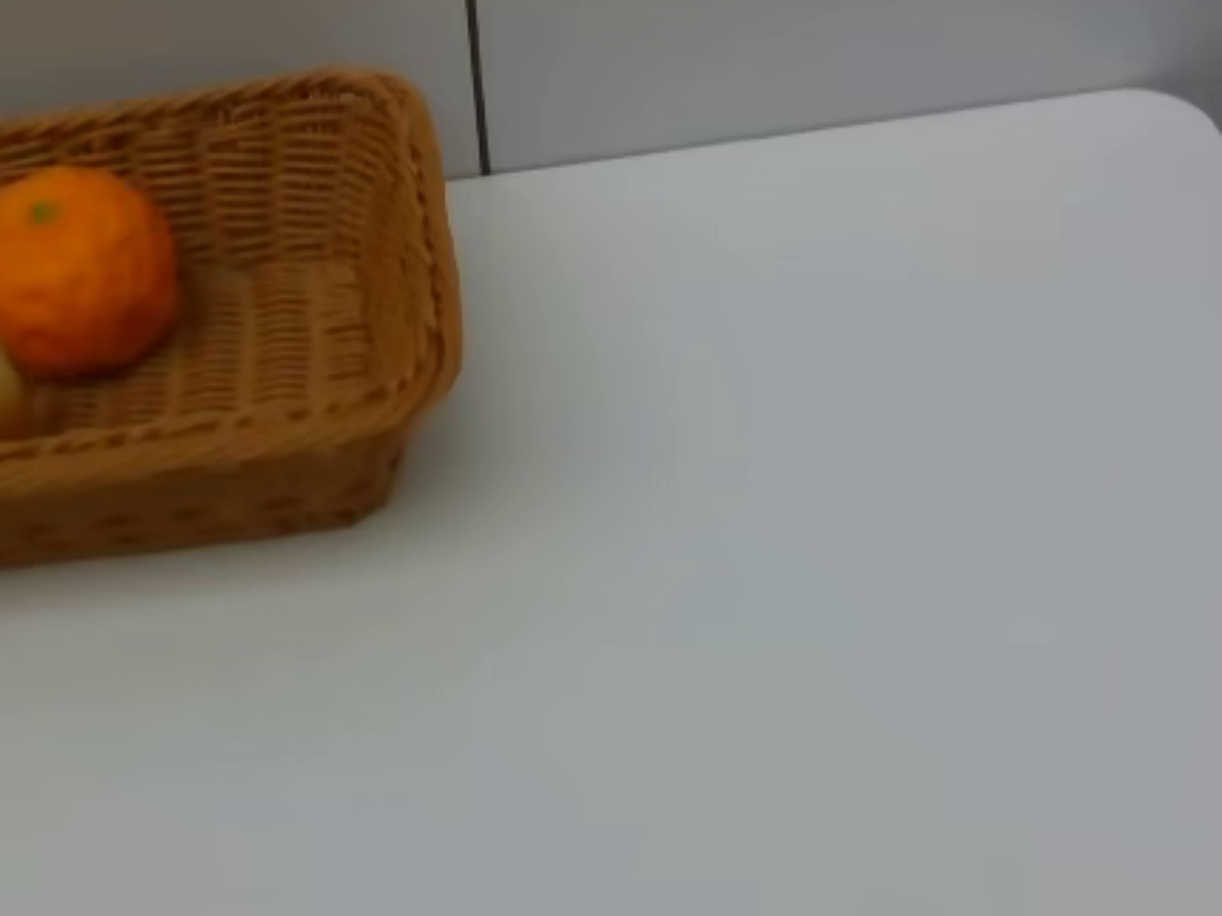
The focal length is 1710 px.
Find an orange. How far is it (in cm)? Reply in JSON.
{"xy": [66, 250], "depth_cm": 56.4}
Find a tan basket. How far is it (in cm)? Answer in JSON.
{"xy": [262, 426], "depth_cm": 48.5}
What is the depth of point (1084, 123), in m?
0.655
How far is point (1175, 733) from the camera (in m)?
0.452
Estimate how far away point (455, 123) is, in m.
0.659
